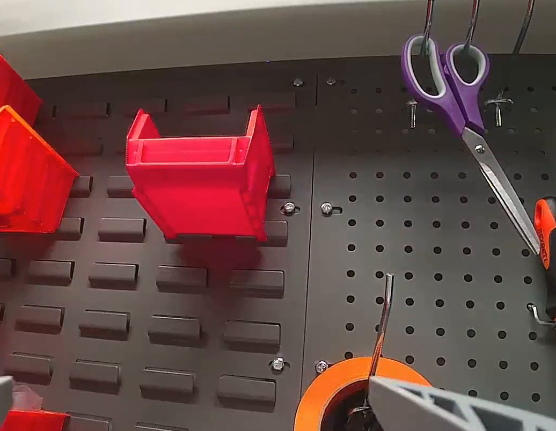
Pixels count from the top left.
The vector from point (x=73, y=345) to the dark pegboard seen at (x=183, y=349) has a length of 0.11m.
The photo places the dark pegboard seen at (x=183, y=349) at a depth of 0.47m.
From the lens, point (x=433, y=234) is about 0.49m away.
